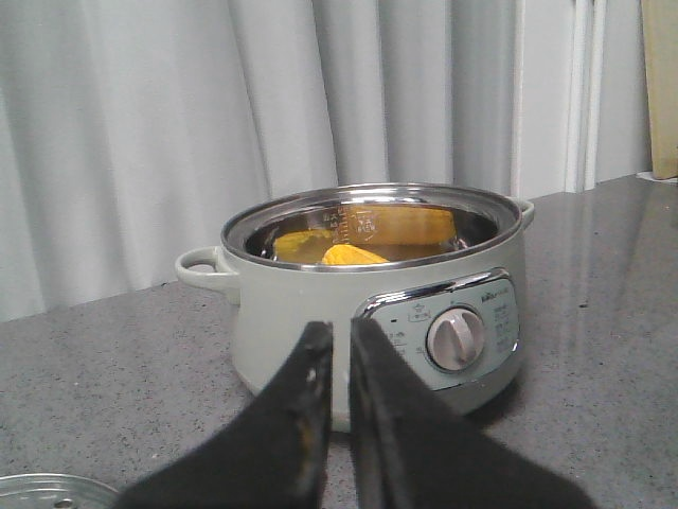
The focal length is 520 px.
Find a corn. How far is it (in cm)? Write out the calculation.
Pixel: (342, 253)
Edge pixels: (324, 254), (376, 254)
Apparent span = 376 - 324 = 52 px
Real span ≈ 5.2 cm
Distance = focal length × real span / apparent span = 520 × 5.2 / 52 = 52.0 cm
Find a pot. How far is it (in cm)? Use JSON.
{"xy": [443, 285], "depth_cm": 32.8}
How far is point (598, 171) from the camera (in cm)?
98.8
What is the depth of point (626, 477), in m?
0.325
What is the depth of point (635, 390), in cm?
40.8
